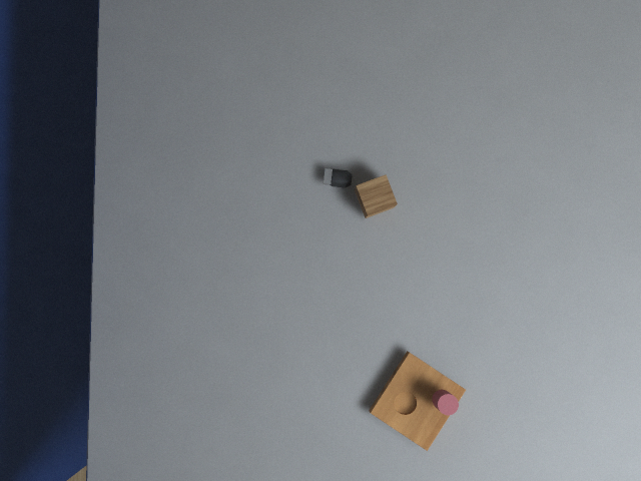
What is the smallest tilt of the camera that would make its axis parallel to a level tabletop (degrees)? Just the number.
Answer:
86
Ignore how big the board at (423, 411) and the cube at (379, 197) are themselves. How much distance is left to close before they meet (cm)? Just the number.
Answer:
16
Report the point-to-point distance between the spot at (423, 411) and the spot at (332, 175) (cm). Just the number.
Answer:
29
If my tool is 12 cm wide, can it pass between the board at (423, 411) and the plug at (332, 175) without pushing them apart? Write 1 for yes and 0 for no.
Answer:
1
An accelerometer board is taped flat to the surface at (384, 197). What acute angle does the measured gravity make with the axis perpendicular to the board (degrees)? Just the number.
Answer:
0
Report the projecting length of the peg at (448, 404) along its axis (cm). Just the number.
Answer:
4
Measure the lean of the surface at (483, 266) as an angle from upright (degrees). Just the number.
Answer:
90
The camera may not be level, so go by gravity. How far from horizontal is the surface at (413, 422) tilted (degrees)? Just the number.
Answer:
0
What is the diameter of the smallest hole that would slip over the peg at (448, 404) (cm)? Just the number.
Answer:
2
